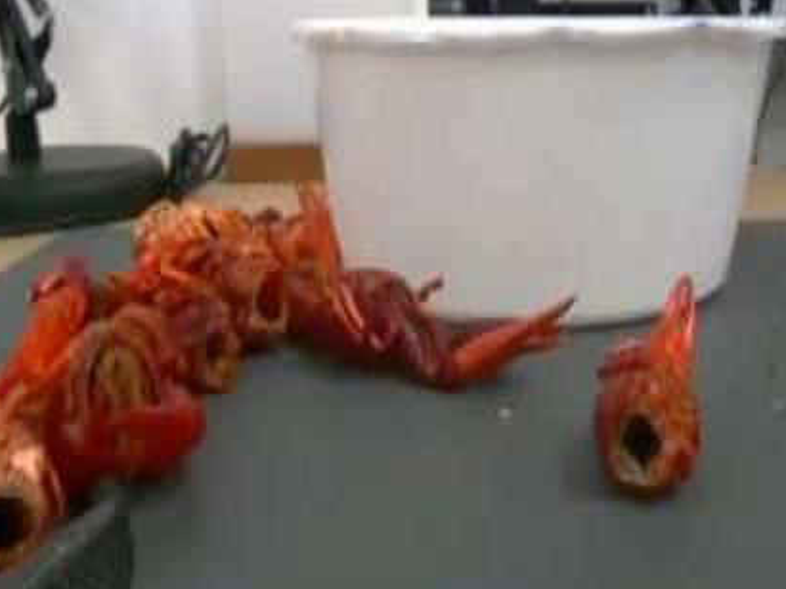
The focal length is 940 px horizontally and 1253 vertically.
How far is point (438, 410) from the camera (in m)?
0.309
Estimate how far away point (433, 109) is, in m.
0.354
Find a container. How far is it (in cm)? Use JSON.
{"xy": [534, 163], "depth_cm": 35.2}
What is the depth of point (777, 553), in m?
0.226
